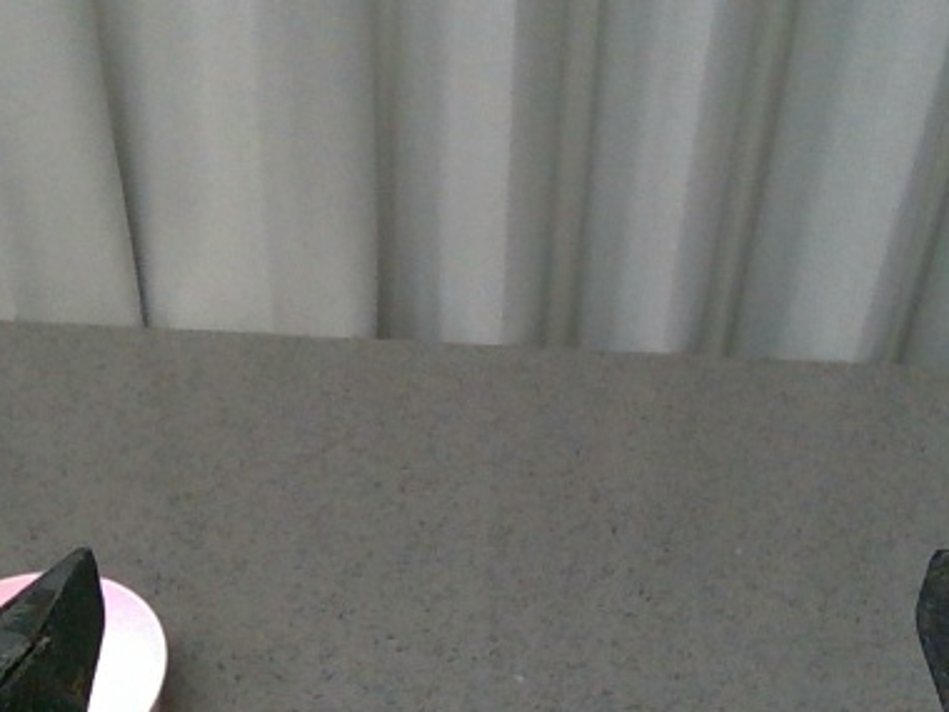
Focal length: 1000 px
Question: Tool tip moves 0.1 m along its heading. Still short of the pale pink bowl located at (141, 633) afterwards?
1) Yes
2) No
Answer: 1)

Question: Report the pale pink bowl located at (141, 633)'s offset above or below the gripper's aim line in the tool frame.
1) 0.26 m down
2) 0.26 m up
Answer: 1)

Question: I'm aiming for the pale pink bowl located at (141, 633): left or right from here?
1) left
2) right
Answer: 1)

